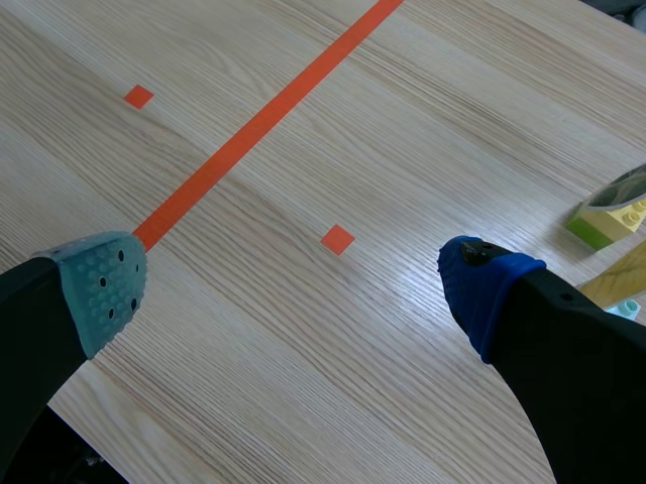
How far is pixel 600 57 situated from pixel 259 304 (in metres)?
0.446

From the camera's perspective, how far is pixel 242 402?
266 millimetres

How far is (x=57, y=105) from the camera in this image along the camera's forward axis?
33.9 centimetres

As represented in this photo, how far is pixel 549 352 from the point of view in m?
0.076

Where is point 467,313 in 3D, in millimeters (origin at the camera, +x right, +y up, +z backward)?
(36, -19, -103)

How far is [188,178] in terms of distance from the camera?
0.325 metres

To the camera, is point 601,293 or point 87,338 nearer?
point 87,338

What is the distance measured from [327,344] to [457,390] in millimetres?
100

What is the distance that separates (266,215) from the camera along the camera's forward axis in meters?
0.320

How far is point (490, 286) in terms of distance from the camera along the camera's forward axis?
9.3 cm

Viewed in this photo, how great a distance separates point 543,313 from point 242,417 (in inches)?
9.28

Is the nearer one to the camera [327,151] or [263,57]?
[327,151]

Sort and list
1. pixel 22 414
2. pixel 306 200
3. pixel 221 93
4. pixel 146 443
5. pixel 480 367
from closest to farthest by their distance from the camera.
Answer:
1. pixel 22 414
2. pixel 146 443
3. pixel 480 367
4. pixel 306 200
5. pixel 221 93

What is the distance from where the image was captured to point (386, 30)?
41.1 cm

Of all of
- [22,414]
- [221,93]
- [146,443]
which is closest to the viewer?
[22,414]

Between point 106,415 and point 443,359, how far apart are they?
0.234 metres

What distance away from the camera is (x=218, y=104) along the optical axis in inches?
14.01

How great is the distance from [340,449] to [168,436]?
0.372 ft

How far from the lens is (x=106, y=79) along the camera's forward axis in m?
0.354

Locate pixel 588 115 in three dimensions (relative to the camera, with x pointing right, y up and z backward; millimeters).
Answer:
(262, 126, -393)

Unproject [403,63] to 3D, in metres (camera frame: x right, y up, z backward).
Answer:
(0.075, 0.179, -0.396)

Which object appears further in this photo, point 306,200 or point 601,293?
point 306,200

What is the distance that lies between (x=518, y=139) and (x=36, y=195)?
0.420 metres
